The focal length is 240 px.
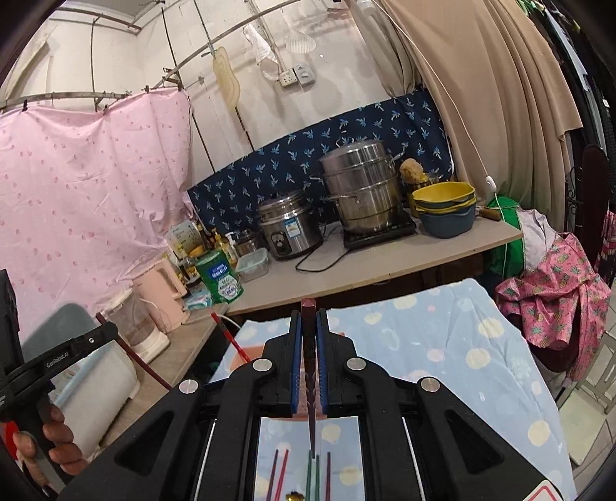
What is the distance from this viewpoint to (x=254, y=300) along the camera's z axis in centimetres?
80.9

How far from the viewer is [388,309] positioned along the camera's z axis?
0.557m

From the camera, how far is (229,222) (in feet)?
4.421

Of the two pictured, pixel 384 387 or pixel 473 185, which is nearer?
pixel 384 387

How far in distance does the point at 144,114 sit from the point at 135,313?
100.4cm

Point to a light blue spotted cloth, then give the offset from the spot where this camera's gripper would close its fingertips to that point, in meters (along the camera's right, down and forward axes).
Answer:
[442,339], offset (0.266, 0.125, 0.278)

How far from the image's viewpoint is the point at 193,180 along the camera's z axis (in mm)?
1316

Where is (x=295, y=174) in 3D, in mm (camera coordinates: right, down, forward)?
(-69, -423, 1149)

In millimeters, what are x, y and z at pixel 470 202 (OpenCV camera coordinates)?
(518, -182, 627)

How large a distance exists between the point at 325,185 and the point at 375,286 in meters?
0.411

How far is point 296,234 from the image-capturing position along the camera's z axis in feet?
3.233

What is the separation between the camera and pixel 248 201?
1261mm

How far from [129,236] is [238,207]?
0.632 meters

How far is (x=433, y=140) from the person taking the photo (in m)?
0.884

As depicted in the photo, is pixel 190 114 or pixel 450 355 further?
pixel 190 114

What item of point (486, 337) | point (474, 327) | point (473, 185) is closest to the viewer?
point (486, 337)

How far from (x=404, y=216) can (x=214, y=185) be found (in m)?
1.005

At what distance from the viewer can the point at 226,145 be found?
48.15 inches
